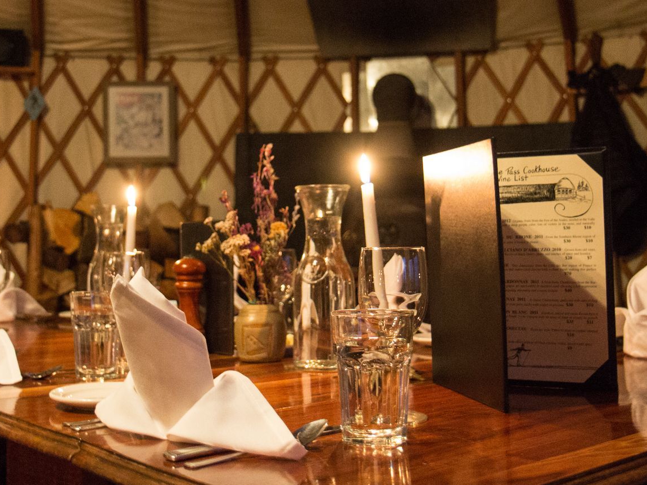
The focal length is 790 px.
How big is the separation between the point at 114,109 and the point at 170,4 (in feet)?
2.10

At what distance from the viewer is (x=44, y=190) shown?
14.1 feet

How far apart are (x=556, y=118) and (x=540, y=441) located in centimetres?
378

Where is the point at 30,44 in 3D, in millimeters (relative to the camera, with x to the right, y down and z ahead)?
(-1614, -1089, 4352)

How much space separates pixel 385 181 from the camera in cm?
385

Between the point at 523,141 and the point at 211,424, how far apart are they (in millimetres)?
3698

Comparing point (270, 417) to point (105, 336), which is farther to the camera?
point (105, 336)

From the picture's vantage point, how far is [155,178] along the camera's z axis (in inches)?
173

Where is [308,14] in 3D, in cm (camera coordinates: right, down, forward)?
(-8, -123, 427)

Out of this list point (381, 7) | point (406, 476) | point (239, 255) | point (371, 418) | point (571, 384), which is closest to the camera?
point (406, 476)

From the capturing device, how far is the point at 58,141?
434 centimetres

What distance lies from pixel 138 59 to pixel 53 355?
345cm

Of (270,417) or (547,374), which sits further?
(547,374)

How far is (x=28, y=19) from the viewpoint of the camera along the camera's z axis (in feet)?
14.1

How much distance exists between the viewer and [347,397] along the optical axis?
623 millimetres

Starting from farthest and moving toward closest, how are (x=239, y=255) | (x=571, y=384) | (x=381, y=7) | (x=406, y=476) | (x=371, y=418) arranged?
1. (x=381, y=7)
2. (x=239, y=255)
3. (x=571, y=384)
4. (x=371, y=418)
5. (x=406, y=476)

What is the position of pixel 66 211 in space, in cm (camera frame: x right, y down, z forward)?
(-133, -16, 409)

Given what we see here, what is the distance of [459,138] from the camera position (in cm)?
412

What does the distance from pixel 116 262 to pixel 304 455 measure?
2.45ft

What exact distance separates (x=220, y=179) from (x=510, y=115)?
1.62 m

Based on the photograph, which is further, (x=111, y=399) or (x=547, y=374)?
(x=547, y=374)

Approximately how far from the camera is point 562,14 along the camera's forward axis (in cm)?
406

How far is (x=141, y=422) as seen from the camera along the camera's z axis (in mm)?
635
